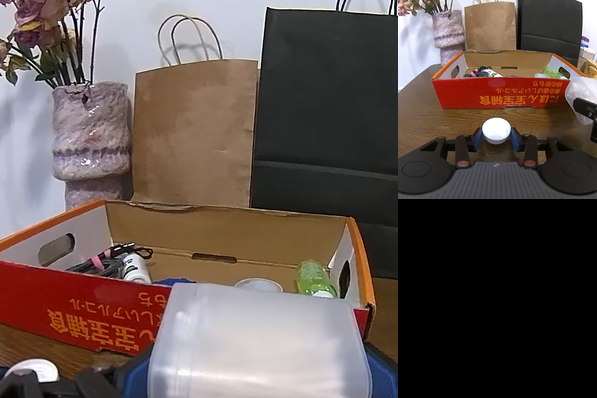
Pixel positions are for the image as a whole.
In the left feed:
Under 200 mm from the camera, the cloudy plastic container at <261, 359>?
Yes
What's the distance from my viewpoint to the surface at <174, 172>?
530 mm
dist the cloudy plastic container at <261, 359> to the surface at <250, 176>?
392 mm
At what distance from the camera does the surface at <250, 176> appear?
488 mm
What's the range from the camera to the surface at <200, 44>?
557 mm
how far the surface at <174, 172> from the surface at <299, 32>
260 mm
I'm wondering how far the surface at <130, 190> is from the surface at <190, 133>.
174 mm
